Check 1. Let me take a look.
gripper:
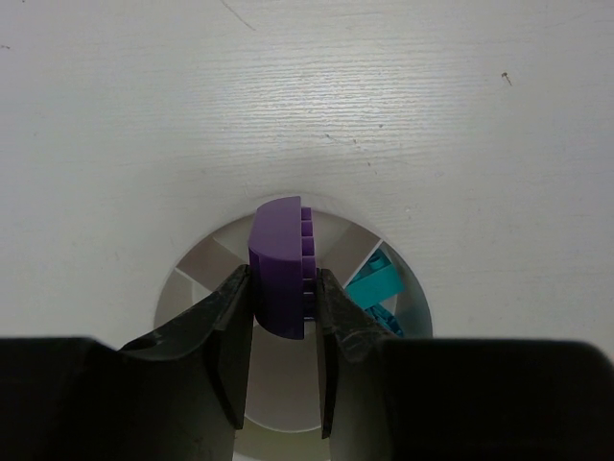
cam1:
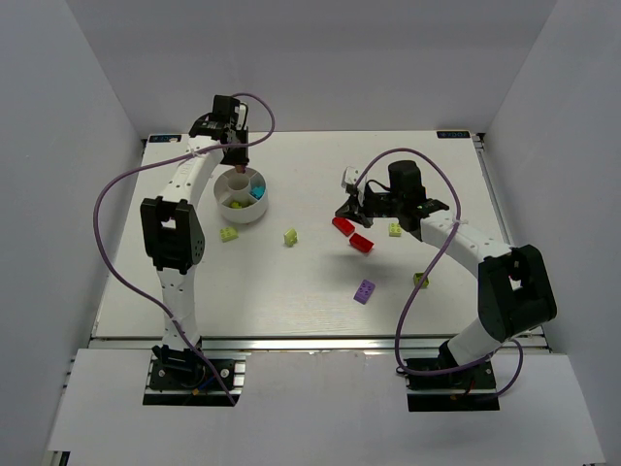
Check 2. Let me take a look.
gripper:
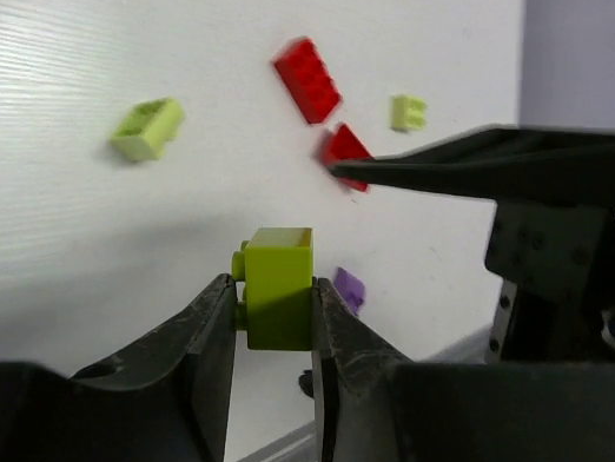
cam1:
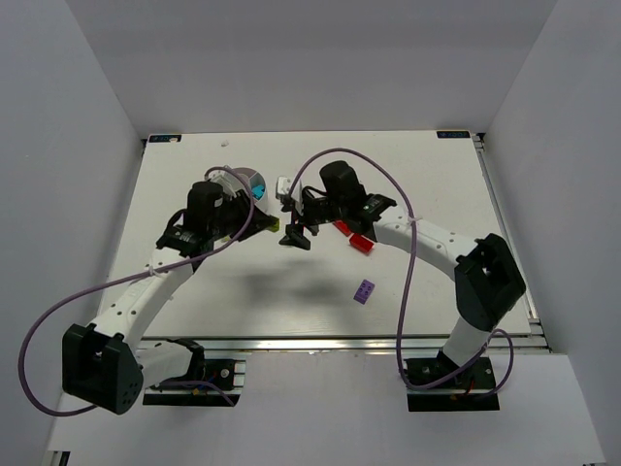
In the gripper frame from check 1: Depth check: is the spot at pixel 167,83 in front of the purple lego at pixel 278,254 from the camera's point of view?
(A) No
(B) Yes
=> A
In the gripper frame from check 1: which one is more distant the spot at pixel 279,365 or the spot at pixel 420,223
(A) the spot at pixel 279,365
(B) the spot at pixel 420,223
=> B
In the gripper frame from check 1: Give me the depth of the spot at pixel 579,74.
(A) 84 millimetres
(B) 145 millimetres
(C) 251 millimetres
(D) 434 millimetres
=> C
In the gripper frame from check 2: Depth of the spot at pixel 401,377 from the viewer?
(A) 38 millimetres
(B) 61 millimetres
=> A
